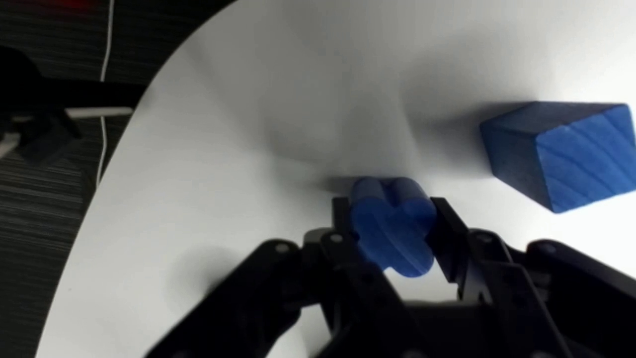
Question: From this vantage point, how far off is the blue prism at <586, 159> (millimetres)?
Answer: 125 millimeters

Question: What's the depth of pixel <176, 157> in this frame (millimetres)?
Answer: 205 millimeters

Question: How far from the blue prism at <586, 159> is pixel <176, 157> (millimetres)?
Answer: 190 millimeters

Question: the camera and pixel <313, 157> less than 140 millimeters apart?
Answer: no

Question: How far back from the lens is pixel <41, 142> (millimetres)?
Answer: 132 millimeters

